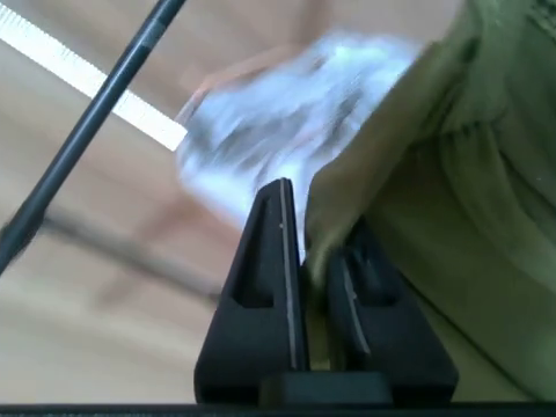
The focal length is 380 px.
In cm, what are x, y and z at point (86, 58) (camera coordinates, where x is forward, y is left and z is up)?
(59.6, 30.7, 24.0)

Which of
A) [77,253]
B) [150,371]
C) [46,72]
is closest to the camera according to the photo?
[46,72]

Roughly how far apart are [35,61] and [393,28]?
0.62 m

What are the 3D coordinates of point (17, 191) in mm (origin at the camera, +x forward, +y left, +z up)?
(648, 455, 29)

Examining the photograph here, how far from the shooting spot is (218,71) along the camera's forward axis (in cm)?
66.5

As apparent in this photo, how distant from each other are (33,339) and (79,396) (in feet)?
0.75

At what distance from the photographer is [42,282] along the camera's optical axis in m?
0.74

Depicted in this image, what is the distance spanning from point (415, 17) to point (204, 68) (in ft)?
1.36

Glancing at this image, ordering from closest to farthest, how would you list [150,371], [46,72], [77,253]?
[46,72] → [77,253] → [150,371]

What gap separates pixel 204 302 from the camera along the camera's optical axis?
0.92 meters

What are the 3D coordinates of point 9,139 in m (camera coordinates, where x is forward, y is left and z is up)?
(0.610, 0.442, 0.114)

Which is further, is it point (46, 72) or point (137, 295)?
point (137, 295)

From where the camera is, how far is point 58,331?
0.81 metres

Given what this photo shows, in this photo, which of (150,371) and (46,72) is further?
(150,371)

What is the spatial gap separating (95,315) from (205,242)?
294mm

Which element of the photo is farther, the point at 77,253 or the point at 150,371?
the point at 150,371

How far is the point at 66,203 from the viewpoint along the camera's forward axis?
685 millimetres

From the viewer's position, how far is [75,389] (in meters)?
0.91

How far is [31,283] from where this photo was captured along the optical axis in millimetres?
739

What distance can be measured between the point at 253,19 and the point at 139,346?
77.4 cm

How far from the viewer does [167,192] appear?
2.476ft

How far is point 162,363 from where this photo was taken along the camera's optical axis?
38.01 inches

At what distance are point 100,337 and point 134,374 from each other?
162mm
